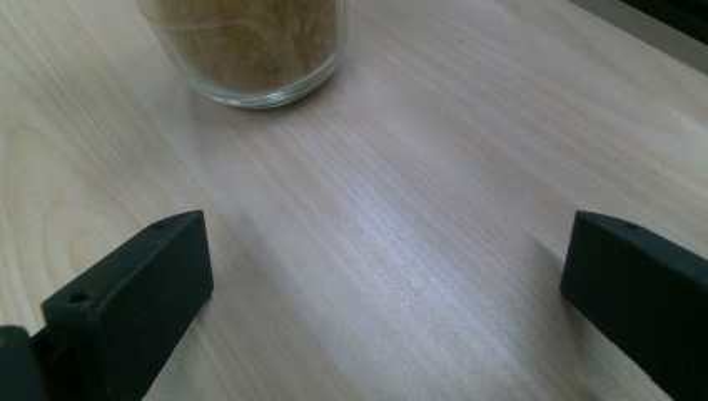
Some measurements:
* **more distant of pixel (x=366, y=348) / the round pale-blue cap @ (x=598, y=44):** not visible
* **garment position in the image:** no garment visible
* **Euclidean distance pixel (x=20, y=289) to the jar @ (x=251, y=50):** 13cm
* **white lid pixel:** no white lid in this image
* **Euclidean distance pixel (x=264, y=380) to pixel (x=591, y=214):** 11cm
